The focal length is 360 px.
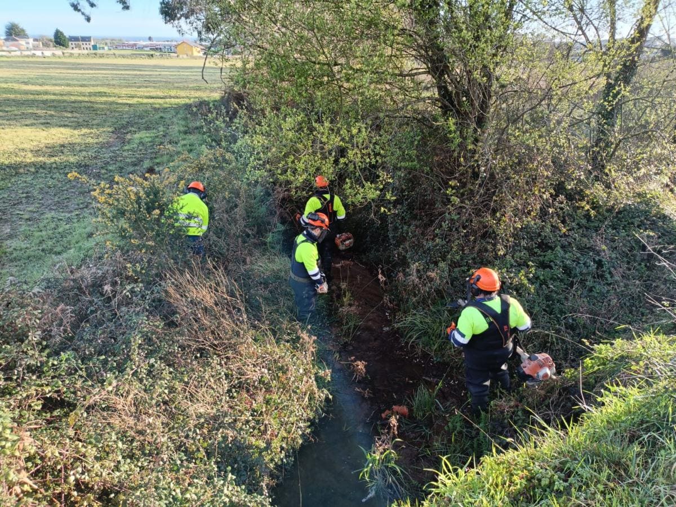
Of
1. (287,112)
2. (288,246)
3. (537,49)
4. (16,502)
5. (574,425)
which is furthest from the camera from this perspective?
(288,246)

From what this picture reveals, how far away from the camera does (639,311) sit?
182 inches

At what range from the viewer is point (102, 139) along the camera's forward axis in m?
16.0

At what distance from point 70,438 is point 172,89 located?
3373 centimetres

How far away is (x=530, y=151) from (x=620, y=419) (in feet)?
13.2

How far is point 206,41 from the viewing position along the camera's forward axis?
7.88 m

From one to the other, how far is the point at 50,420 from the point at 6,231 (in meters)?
7.71

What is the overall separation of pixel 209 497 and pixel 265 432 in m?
0.90

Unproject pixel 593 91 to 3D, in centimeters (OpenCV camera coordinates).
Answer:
(355, -225, 496)

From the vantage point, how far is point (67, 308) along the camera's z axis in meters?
4.24

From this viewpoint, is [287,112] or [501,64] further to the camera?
[287,112]

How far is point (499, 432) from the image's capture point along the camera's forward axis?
150 inches

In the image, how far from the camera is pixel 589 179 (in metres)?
5.83

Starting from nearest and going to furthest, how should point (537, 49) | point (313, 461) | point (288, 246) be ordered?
1. point (313, 461)
2. point (537, 49)
3. point (288, 246)

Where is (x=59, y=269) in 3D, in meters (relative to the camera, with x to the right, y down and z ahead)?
(-4.25, 0.25, 5.46)

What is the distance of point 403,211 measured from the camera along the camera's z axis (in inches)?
260

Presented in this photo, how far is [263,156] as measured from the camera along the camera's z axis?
6.09 m

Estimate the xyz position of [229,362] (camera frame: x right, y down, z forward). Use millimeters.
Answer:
(-1252, 1258, 4125)

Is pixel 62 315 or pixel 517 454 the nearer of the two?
pixel 517 454

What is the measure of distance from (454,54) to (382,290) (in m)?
3.97

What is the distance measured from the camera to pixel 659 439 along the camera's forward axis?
2391 mm

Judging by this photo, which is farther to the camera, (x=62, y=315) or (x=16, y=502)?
(x=62, y=315)

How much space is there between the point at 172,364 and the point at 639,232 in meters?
6.54
